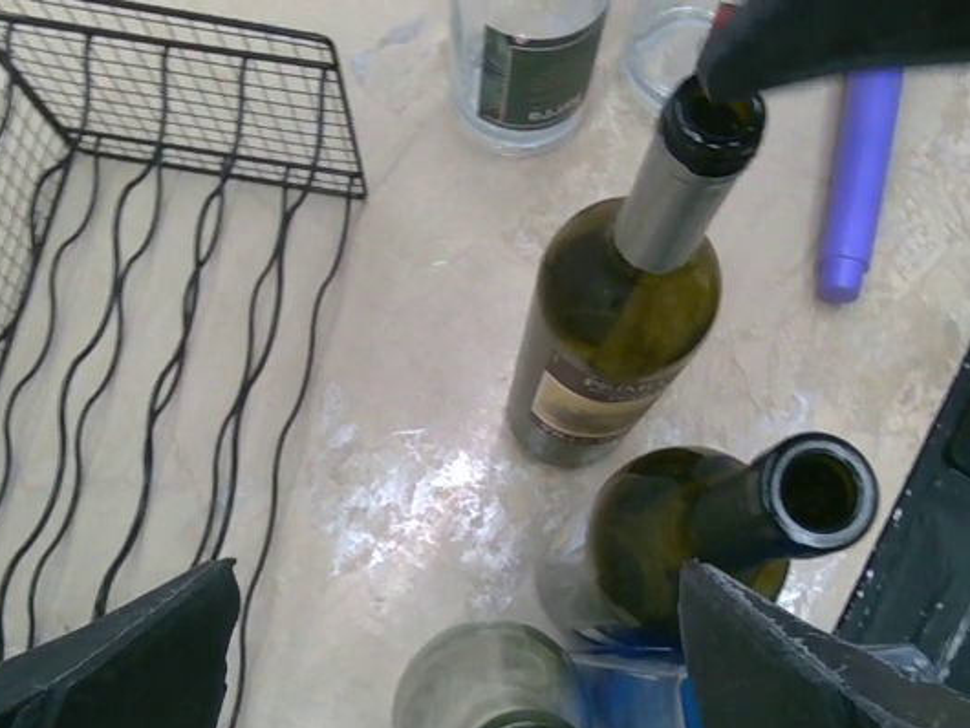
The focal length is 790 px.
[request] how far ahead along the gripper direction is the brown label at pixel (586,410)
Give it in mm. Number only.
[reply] 168
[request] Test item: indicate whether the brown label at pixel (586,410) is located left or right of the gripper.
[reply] right
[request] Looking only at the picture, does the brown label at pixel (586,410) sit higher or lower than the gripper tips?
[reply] higher
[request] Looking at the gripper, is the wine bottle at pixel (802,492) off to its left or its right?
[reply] right
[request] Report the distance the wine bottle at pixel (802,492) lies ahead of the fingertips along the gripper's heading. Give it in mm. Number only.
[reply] 38
